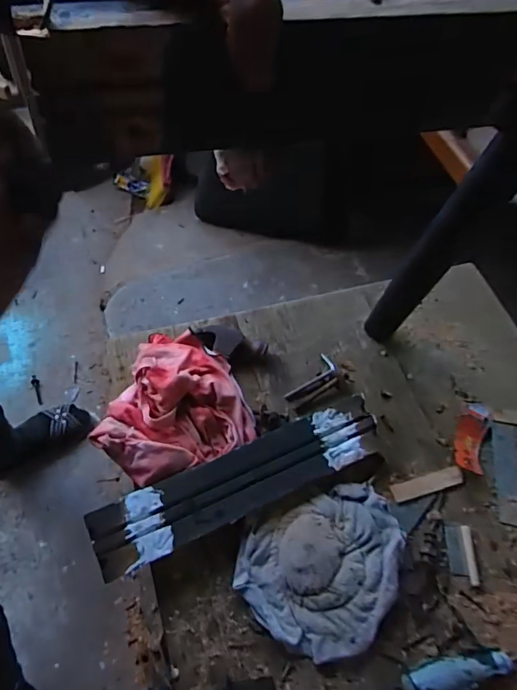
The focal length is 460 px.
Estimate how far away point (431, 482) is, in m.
0.53
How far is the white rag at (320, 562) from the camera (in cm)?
48.2
